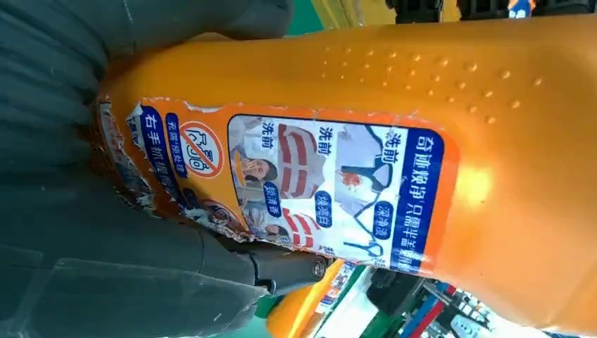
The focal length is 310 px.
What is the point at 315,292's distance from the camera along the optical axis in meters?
0.462

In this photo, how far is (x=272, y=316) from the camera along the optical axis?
461 mm

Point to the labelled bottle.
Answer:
[422, 141]

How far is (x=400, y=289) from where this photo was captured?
2.706 feet
